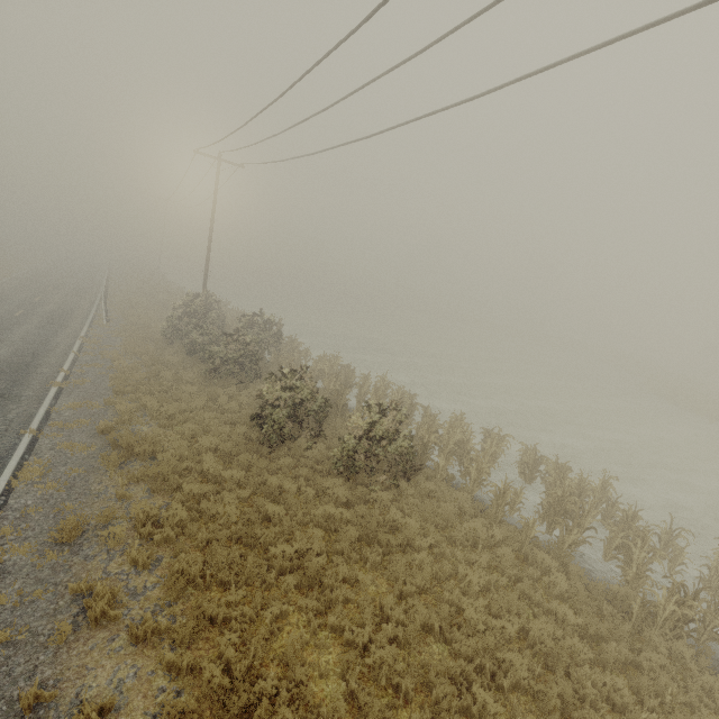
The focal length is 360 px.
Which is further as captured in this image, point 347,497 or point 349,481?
point 349,481

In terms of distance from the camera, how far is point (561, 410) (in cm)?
2656

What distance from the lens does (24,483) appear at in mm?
9141

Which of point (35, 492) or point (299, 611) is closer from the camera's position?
point (299, 611)

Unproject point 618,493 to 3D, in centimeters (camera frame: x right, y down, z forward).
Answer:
(1119, 580, 1553)

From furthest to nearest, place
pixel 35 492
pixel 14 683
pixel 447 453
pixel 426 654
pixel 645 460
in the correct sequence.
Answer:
1. pixel 645 460
2. pixel 447 453
3. pixel 35 492
4. pixel 426 654
5. pixel 14 683

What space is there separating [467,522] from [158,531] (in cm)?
801

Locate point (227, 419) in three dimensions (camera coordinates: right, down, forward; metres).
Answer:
(-5.32, 2.42, 14.50)

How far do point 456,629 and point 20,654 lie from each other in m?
7.57

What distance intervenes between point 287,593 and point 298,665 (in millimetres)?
1679

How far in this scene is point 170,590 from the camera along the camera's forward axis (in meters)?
6.79

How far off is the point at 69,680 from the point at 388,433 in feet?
30.0

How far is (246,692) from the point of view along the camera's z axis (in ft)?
17.6

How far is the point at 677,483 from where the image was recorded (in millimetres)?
17766

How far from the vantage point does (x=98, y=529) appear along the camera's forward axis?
829 centimetres

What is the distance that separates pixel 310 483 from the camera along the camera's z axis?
11.3m

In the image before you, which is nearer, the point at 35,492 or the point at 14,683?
the point at 14,683

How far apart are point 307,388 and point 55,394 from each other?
9.85m

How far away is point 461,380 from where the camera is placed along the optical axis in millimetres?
29766

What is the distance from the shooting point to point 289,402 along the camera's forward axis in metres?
13.0

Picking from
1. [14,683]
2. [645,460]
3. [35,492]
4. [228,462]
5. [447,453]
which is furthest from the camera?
[645,460]

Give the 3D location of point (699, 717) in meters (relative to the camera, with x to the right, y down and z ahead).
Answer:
(6.24, 6.57, 6.61)

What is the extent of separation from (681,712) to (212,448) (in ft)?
42.2
